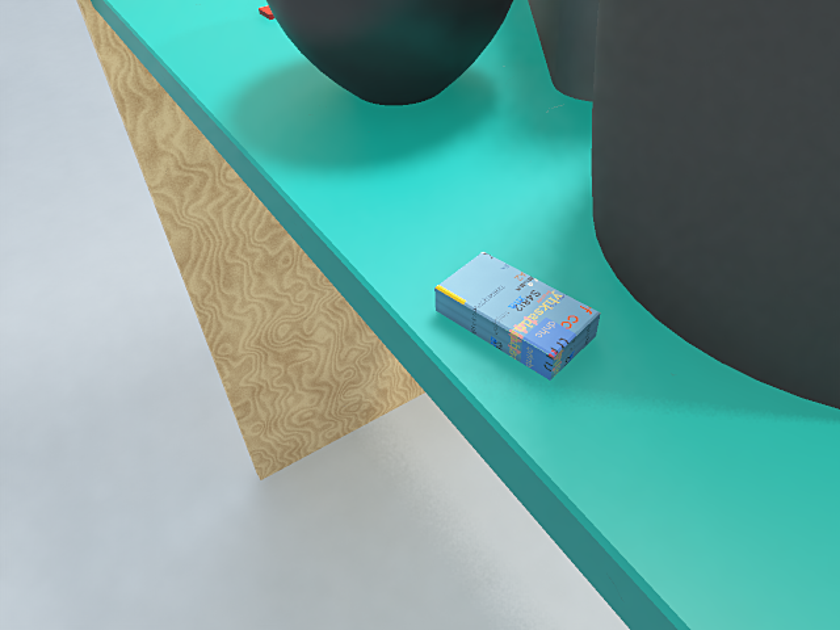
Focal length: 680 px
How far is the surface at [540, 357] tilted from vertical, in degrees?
1
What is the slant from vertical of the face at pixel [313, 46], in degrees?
25
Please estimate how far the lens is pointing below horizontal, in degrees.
44
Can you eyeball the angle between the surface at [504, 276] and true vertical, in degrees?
90
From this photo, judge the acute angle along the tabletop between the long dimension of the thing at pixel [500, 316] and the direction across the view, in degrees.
43
